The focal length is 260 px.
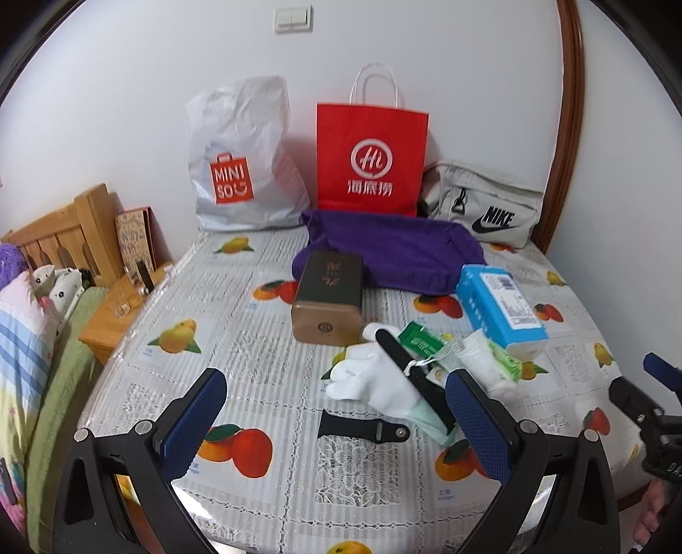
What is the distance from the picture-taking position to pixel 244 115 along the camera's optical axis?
363 mm

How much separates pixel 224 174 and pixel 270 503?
512 mm

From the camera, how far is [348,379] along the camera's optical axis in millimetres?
240

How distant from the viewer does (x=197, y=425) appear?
7.7 centimetres

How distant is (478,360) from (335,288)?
181 mm

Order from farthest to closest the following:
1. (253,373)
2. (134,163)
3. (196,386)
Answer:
(134,163)
(253,373)
(196,386)

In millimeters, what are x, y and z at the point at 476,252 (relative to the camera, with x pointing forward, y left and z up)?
(460, -275, 85)

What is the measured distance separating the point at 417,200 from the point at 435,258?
0.161m

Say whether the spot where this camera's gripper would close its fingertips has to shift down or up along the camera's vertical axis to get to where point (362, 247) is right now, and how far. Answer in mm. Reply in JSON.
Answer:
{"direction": "up", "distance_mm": 128}

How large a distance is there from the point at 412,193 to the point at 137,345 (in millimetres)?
589

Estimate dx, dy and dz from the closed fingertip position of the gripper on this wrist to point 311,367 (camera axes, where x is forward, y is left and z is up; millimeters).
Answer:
(168, 30, -48)

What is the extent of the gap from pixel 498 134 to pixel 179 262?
2.777 ft

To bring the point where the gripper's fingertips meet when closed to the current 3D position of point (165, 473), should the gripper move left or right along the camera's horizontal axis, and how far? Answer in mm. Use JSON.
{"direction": "left", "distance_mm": 50}

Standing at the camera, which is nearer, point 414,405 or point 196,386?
point 196,386

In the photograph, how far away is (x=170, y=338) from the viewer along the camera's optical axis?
1.018 feet

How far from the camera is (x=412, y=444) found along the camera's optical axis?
22.8cm

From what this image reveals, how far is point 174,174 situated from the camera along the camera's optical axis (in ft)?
1.939

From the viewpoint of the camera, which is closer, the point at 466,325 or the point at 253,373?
the point at 253,373

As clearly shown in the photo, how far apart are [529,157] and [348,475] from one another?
0.875 meters

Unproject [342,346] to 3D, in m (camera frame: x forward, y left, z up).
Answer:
(0.324, -0.006, -0.062)

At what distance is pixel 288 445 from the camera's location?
0.226m

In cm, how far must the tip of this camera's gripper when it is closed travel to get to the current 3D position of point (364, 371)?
11.7

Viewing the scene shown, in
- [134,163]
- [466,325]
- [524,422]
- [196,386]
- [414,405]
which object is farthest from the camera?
[134,163]

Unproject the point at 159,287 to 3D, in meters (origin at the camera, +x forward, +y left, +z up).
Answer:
(0.393, 0.319, 0.017)

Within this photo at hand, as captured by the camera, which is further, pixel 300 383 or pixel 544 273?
pixel 544 273

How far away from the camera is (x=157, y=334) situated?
12.30 inches

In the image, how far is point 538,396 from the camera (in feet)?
0.837
